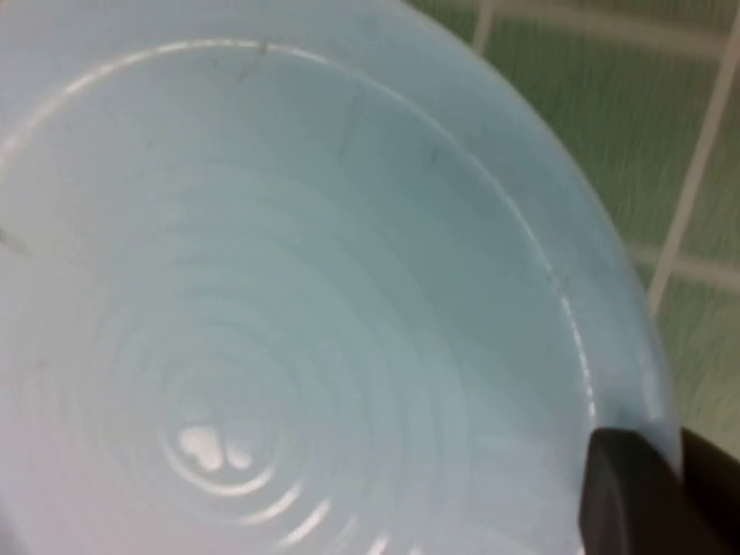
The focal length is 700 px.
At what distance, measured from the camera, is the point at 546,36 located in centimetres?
16.4

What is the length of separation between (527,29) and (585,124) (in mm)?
26

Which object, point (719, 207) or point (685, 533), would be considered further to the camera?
point (719, 207)

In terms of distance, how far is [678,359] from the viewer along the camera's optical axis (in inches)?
6.60

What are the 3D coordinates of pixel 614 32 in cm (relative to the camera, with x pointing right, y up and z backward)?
(5.8, 5.8, -16.2)

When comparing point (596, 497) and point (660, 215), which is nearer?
point (596, 497)

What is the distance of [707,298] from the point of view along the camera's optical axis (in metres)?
0.165

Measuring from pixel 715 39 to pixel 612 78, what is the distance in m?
0.023

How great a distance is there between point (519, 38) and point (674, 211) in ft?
0.178

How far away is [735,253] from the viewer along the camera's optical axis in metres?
0.162

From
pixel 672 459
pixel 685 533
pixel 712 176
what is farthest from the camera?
pixel 712 176

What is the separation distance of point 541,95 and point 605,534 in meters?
0.105

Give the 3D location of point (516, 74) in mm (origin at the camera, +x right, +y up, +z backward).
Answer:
(37, 51, -168)

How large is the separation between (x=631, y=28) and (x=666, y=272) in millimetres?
57

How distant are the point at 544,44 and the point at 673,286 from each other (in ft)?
0.212

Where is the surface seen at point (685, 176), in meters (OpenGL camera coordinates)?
(0.075, 0.025, -0.162)

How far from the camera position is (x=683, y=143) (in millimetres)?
162

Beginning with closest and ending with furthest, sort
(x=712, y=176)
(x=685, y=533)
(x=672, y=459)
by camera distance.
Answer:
(x=685, y=533), (x=672, y=459), (x=712, y=176)

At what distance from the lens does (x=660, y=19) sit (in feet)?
0.523

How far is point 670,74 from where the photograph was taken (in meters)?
0.161

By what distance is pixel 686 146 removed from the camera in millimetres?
162

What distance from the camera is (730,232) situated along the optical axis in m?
0.162
